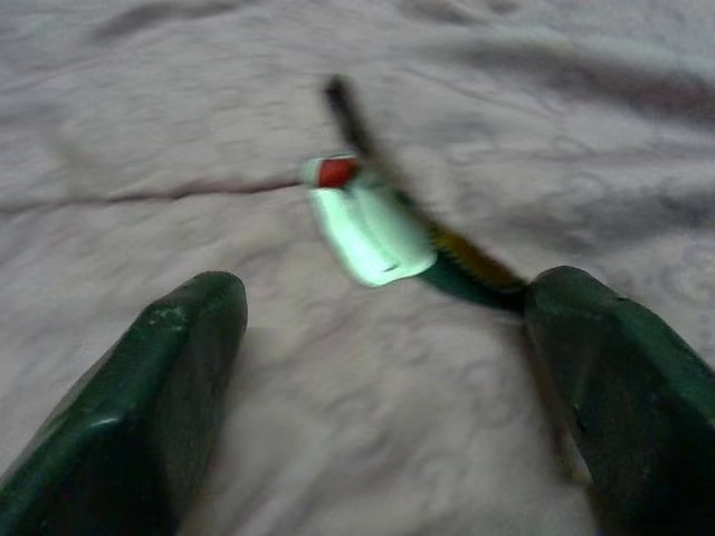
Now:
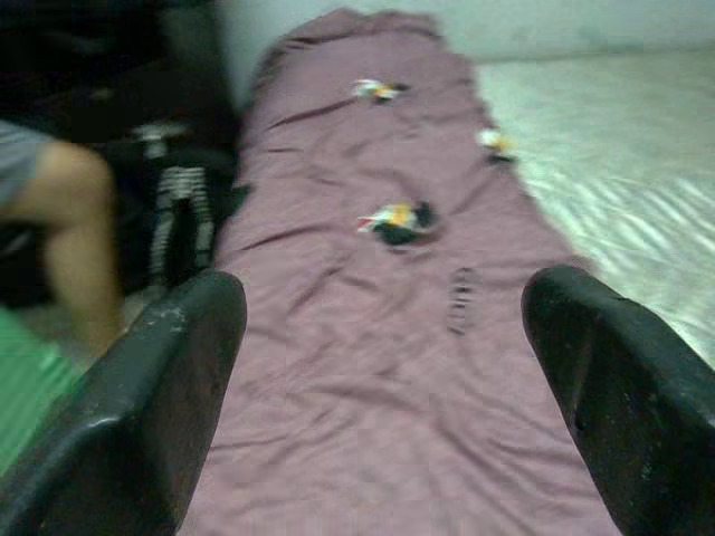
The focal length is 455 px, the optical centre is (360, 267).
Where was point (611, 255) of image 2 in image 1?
out of view
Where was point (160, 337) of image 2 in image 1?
on the gripper
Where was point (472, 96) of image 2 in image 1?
out of view
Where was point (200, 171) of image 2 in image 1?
out of view
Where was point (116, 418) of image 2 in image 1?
on the gripper
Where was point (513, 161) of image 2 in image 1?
out of view
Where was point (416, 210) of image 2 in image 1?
out of view
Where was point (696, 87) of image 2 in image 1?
out of view
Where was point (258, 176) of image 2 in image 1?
out of view
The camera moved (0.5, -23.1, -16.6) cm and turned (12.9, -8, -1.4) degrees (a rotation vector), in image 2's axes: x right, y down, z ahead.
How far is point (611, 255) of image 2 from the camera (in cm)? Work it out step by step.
Same point in image 1: out of view, so can't triangulate
Depth by eye ~ 61.7 cm
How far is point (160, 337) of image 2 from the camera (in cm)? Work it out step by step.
Same point in image 1: it moves with the camera, so can't triangulate
Depth by eye ~ 6.8 cm
